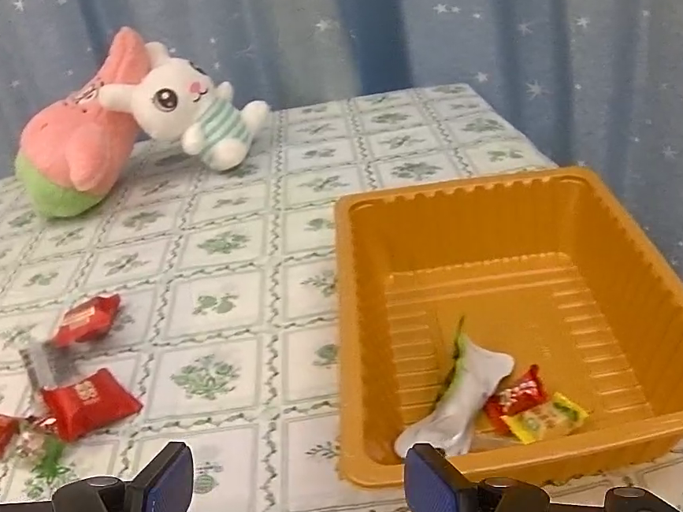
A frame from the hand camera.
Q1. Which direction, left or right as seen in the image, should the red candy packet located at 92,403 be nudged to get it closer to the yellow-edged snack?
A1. right

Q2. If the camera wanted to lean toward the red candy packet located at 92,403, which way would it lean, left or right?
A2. left

